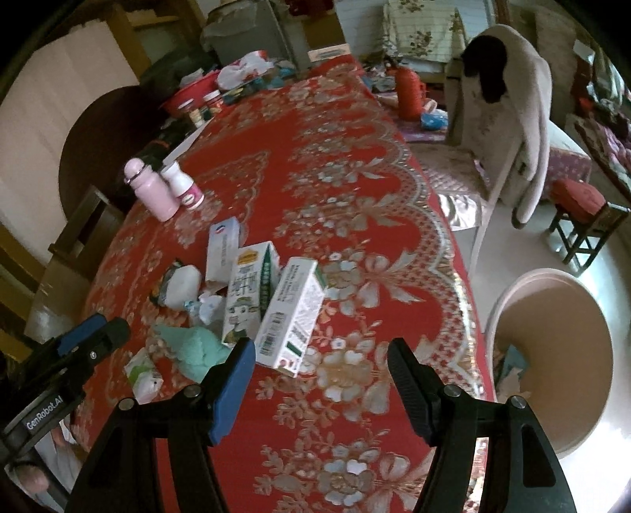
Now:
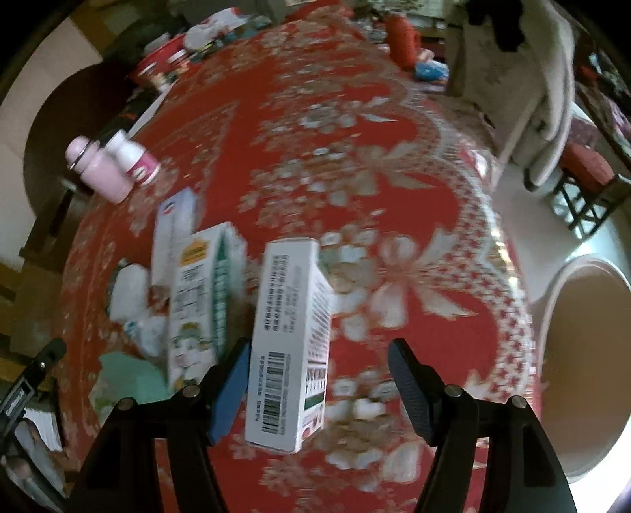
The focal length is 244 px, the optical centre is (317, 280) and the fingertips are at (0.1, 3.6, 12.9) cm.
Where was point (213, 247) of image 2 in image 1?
[262, 254]
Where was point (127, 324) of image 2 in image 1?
[187, 302]
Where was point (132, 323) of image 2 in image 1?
[191, 301]
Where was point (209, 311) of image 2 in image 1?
[258, 290]
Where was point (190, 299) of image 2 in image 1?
[245, 283]
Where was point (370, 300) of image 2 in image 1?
[357, 292]
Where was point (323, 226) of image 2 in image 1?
[330, 249]
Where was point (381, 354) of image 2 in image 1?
[362, 324]
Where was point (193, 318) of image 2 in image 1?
[246, 294]
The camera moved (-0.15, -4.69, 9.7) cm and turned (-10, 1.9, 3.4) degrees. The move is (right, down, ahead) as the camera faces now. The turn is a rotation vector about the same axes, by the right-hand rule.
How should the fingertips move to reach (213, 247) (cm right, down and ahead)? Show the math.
Same point in image 1: (262, 254)
Lens distortion: too large to triangulate
Depth by eye ~ 15.6 cm
Right of the camera ~ -7.1 cm
Down from the camera ~ -2.3 cm
From the fingertips = (right, down, depth) - fingertips = (-7.1, -2.3, 15.6) - (0.1, 3.6, 12.9) = (-7.2, -5.9, 2.7) cm
Would the fingertips close on that exact spot? no
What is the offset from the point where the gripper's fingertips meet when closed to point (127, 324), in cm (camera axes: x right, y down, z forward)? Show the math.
Same point in image 1: (187, 302)
Lens distortion: too large to triangulate
Depth by eye ~ 15.6 cm
Right of the camera ~ -16.0 cm
Down from the camera ~ 3.6 cm
From the fingertips = (right, down, depth) - fingertips = (-16.0, 3.6, 15.6) - (0.1, 3.6, 12.9) = (-16.1, 0.0, 2.7) cm
Would the fingertips close on that exact spot? no
